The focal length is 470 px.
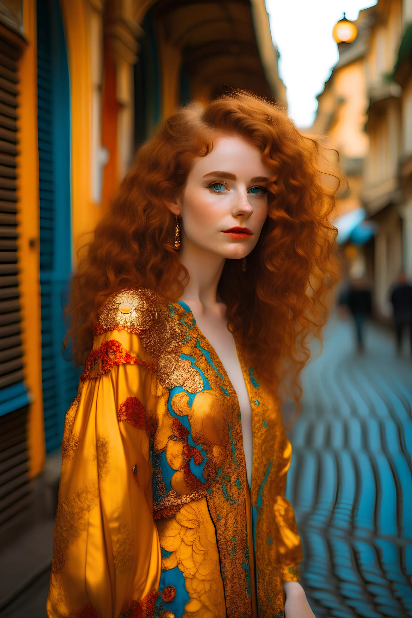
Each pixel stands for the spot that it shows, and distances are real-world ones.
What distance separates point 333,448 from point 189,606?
3.39 metres

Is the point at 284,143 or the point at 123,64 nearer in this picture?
the point at 284,143

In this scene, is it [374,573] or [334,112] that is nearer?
[374,573]

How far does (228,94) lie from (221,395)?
3.49ft

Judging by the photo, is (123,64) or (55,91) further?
(123,64)

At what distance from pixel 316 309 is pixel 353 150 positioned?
96.4 ft

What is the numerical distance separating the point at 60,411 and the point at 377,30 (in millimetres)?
18127

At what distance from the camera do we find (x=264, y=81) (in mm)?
6441

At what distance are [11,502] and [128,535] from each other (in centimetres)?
170

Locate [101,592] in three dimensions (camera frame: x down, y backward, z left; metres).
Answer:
(0.61, -1.03, 0.23)

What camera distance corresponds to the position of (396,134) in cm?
1589

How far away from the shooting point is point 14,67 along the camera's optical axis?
246 centimetres

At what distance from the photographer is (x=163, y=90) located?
533 cm

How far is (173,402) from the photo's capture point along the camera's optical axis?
1249 millimetres

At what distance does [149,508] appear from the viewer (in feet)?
3.78

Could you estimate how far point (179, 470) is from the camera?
4.13 ft

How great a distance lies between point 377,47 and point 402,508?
17698mm

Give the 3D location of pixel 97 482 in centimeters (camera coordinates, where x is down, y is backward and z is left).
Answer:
(39, -108, 25)

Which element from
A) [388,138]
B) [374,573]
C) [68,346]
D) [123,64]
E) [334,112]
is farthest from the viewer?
[334,112]

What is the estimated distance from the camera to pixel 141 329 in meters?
1.19

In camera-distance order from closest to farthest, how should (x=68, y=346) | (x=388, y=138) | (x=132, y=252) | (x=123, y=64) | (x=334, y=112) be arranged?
(x=132, y=252), (x=68, y=346), (x=123, y=64), (x=388, y=138), (x=334, y=112)

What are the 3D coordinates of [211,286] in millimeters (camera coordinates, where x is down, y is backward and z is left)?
(-80, -1660, -18)

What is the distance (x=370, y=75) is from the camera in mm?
18422
